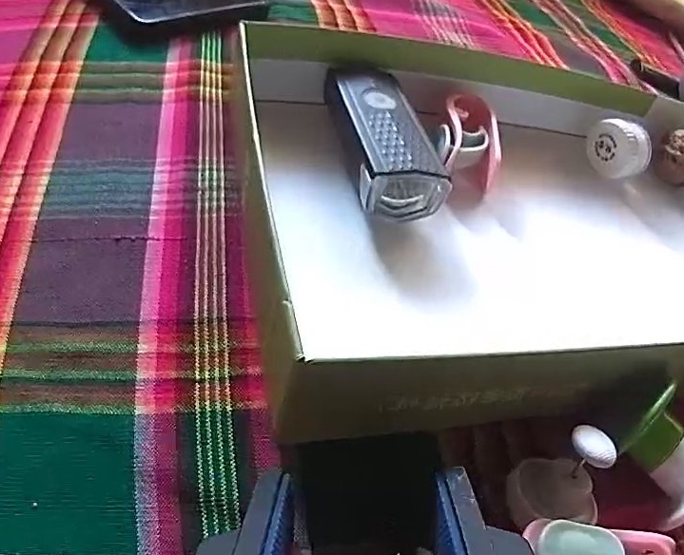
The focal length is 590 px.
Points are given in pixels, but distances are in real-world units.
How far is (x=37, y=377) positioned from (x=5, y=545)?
4.4 centimetres

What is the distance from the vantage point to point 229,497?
0.410 ft

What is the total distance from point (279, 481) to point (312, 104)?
16.1 cm

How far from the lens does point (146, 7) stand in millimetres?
246

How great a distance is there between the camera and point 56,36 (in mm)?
233

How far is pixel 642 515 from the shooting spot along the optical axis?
143 mm

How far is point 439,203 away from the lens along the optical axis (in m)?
0.188

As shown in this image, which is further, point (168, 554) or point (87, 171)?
point (87, 171)

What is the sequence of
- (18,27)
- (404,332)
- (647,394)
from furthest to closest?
1. (18,27)
2. (404,332)
3. (647,394)

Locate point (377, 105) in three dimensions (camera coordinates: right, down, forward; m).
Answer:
(0.012, -0.060, 0.198)

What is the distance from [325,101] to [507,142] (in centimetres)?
8.2

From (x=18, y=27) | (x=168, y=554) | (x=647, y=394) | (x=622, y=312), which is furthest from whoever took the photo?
(x=18, y=27)

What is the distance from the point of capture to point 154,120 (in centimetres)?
20.6

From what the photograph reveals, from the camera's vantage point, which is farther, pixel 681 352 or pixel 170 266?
pixel 170 266

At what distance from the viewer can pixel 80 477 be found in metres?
0.120

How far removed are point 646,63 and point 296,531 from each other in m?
0.434

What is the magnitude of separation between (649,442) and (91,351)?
0.482 ft

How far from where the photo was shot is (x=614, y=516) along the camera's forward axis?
0.141 meters

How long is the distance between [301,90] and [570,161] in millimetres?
123

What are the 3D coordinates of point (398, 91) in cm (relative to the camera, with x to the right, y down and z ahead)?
(2.0, -6.9, 20.9)

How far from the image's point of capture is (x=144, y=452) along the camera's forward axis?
12.7cm

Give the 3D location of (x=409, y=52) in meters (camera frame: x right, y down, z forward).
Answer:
(0.026, -0.089, 0.219)

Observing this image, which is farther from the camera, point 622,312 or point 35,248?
point 622,312
